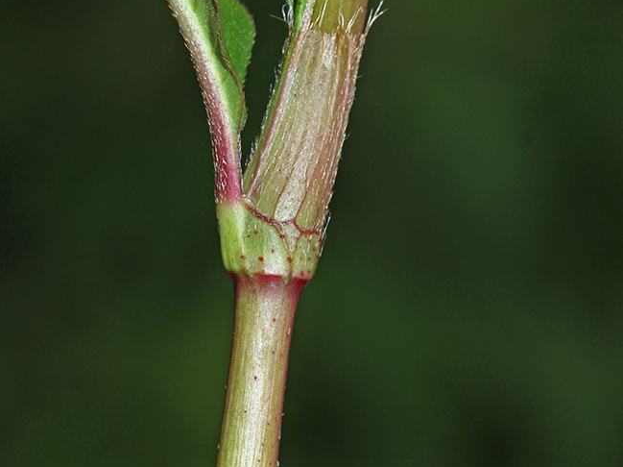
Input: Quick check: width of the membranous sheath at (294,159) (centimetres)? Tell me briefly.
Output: That'd be about 0.5 centimeters.
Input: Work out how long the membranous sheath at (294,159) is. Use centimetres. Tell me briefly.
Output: That's around 1.6 centimeters.
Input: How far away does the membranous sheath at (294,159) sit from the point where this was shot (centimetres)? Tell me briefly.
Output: I'd say 8.8 centimeters.
